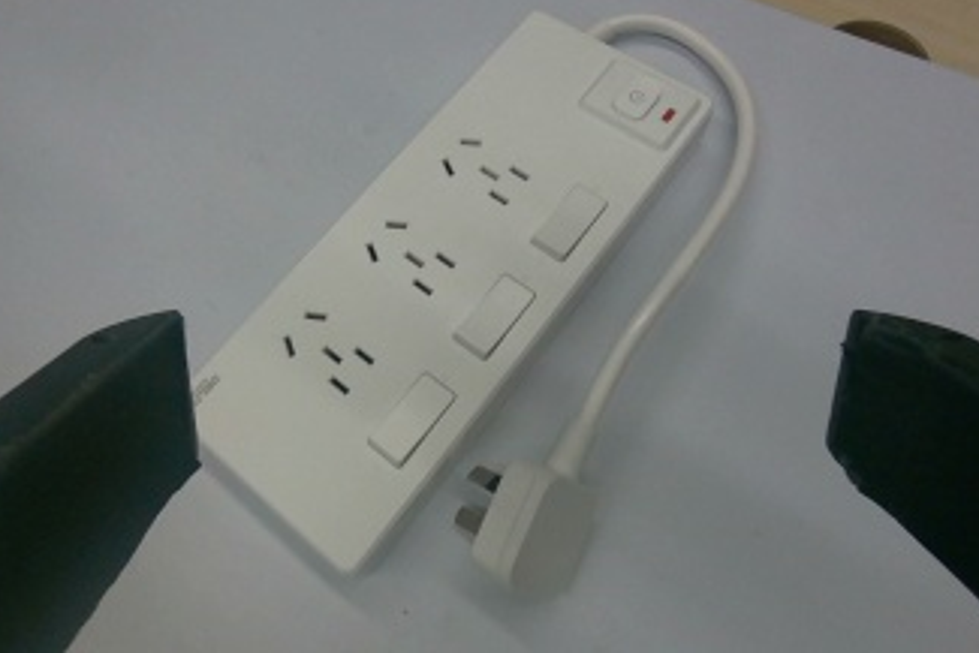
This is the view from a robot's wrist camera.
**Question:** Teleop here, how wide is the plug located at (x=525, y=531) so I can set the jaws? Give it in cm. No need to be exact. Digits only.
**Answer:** 4

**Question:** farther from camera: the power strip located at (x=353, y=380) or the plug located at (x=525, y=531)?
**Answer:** power strip

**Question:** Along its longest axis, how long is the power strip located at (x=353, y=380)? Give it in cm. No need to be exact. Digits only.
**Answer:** 21

